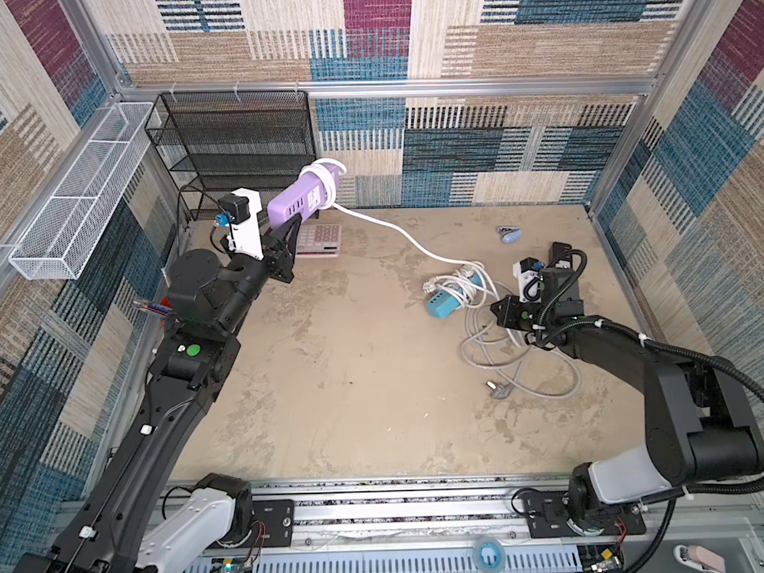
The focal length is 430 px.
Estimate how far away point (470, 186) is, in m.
1.221
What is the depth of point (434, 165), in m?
1.166
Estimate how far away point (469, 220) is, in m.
1.219
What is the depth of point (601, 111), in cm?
103.8
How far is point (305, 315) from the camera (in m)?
1.021
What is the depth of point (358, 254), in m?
1.136
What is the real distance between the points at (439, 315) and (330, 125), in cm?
53.2
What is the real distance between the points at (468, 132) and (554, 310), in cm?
53.7
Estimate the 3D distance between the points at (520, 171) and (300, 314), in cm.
70.7
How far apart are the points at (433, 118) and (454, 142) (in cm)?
9.4
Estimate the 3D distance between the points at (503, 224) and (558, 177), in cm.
19.8
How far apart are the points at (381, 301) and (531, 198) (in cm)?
56.5
